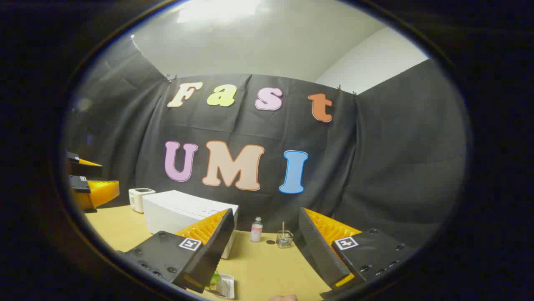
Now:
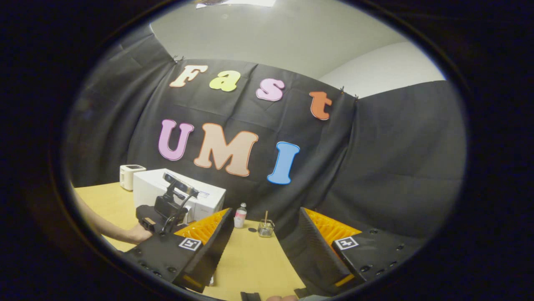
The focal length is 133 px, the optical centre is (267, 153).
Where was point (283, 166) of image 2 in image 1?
[294, 175]
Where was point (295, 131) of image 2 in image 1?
[301, 137]
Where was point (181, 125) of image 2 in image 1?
[184, 146]
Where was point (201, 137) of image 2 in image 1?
[206, 156]
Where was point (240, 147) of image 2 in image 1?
[247, 161]
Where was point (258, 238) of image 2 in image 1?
[277, 249]
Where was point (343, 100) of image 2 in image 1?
[342, 99]
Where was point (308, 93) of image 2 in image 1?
[306, 97]
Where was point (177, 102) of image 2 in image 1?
[177, 123]
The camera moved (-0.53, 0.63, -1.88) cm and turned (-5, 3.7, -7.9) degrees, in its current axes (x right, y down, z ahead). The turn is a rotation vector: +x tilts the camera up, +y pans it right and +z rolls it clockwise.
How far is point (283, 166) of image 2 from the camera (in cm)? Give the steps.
In image 1: (294, 175)
Lens distortion: small
Without the rotation = (294, 175) rotated by (5, -3.7, 7.9) degrees = (283, 166)
Shift in x = 283 − 283 = 0 px, too small to triangulate
Estimated depth ≈ 83.9 cm
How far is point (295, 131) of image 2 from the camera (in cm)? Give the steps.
In image 1: (301, 137)
Lens distortion: small
Without the rotation = (301, 137) rotated by (5, -3.7, 7.9) degrees = (295, 130)
Shift in y = 130 − 131 = -1 px, too small to triangulate
Estimated depth ≈ 86.2 cm
